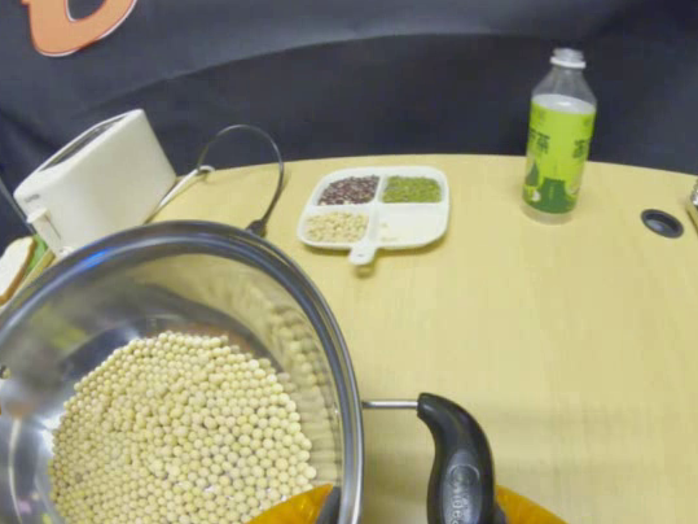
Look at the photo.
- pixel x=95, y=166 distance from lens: 0.450 m
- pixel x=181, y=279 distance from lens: 0.222 m
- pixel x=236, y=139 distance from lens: 0.660 m
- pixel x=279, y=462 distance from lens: 0.174 m
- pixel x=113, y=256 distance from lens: 0.218 m
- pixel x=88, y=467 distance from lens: 0.187 m
